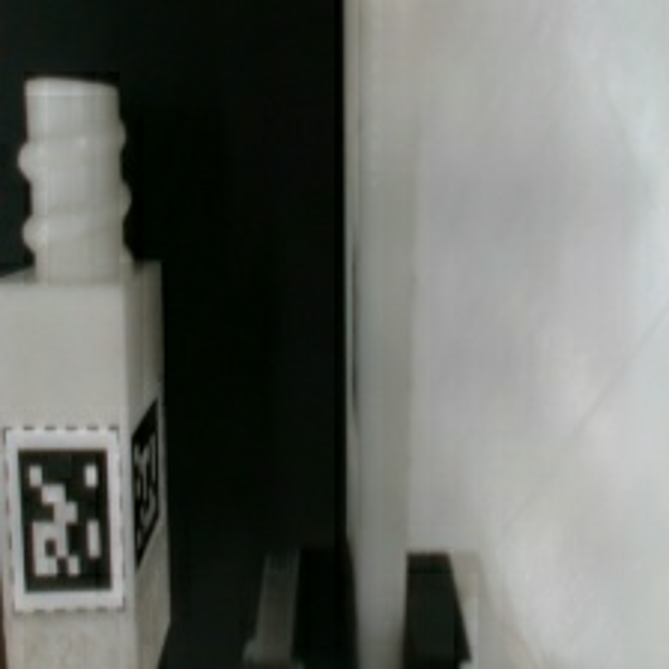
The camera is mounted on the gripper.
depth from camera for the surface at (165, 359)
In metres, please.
0.136 m
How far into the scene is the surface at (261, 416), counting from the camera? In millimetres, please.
141 mm
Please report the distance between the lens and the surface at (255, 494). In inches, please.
5.6 in
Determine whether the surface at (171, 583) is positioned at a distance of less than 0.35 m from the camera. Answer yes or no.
yes
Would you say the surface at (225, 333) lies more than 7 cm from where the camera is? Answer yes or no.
yes
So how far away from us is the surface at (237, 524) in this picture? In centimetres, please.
14.3 cm
